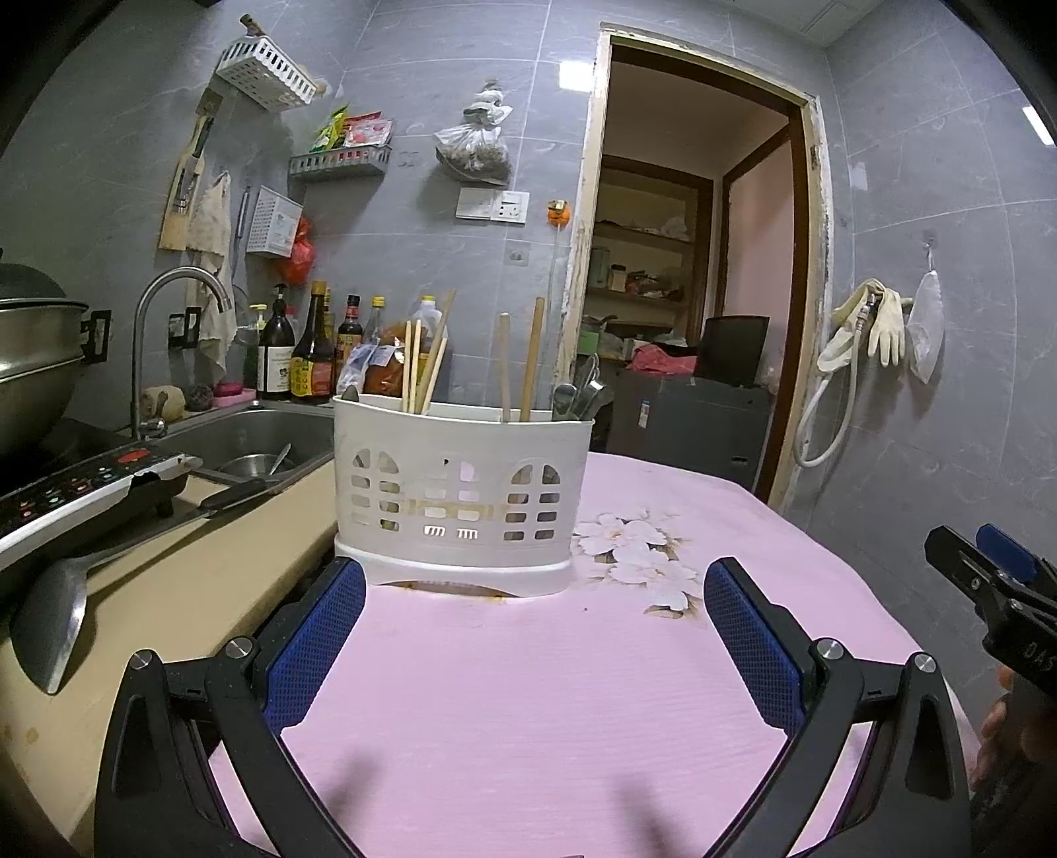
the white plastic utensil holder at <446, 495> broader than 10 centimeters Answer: yes
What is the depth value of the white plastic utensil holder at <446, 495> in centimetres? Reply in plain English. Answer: The camera sees the white plastic utensil holder at <446, 495> at a depth of 25.9 centimeters.
